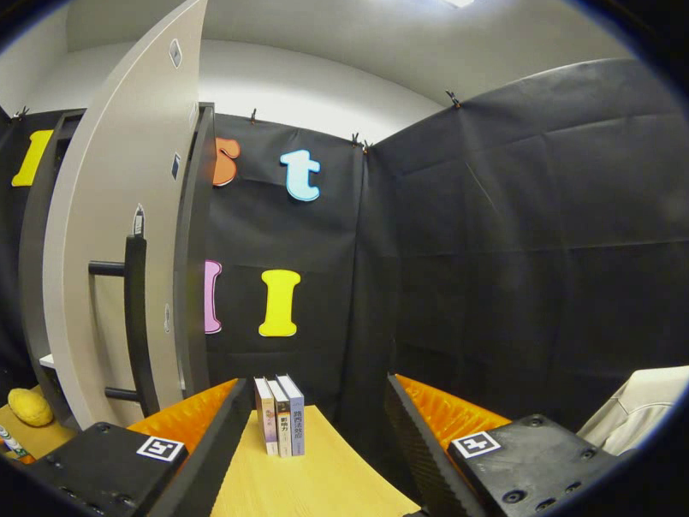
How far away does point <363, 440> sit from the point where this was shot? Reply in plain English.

From the lens, point <363, 440> is about 92.1 centimetres away.

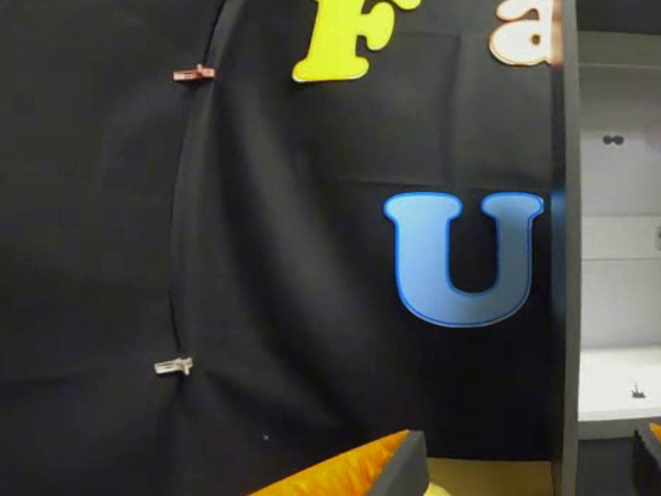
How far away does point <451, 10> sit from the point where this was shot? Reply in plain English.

From the lens, point <451, 10> is about 89.7 centimetres away.

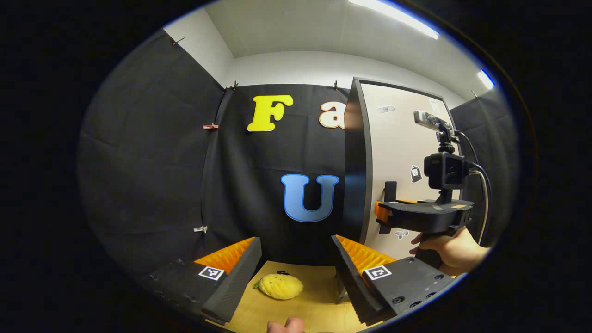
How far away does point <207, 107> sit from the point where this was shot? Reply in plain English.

From the lens, point <207, 107> is about 77.3 centimetres away.

